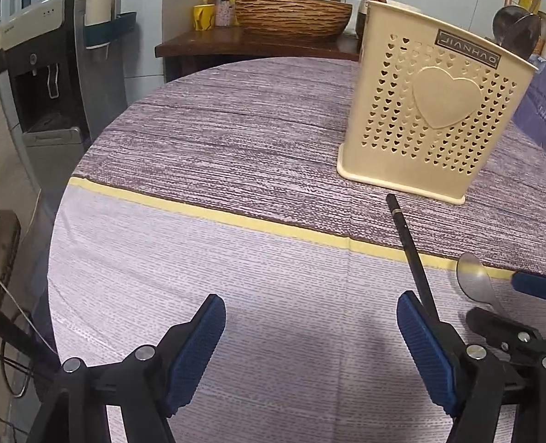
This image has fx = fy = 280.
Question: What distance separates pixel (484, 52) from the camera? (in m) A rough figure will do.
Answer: 0.13 meters.

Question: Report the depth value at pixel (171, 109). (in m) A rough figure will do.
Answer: 0.33 meters.

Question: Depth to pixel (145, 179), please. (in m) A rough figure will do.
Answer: 0.23 meters.

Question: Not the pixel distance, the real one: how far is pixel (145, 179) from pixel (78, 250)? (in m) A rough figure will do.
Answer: 0.09 meters.

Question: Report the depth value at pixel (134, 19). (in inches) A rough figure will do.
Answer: 24 inches.

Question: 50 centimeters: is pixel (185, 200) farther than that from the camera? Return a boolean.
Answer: False

